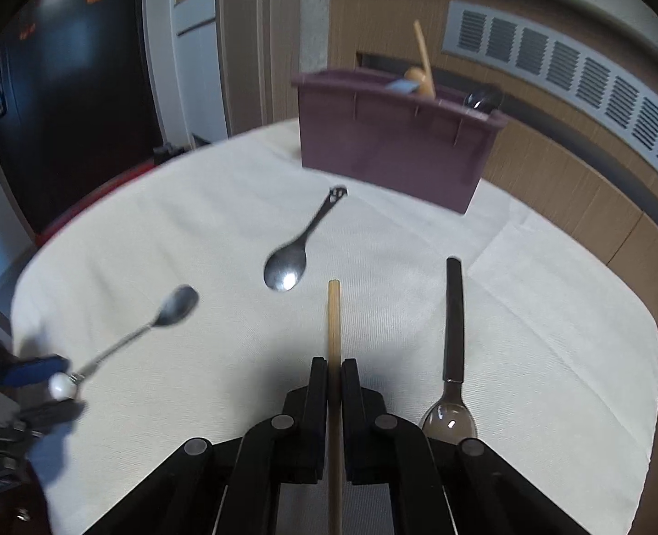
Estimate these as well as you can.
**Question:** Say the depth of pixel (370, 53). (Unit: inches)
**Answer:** 13.2 inches

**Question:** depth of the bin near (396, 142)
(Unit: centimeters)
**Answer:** 23.1 centimeters

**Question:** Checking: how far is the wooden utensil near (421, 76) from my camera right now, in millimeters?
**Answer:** 199 millimeters

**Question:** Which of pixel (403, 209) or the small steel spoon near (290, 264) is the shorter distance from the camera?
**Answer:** the small steel spoon near (290, 264)

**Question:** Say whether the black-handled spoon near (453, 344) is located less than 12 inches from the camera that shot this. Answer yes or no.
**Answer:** yes

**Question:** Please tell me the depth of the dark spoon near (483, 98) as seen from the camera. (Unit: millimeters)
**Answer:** 209 millimeters

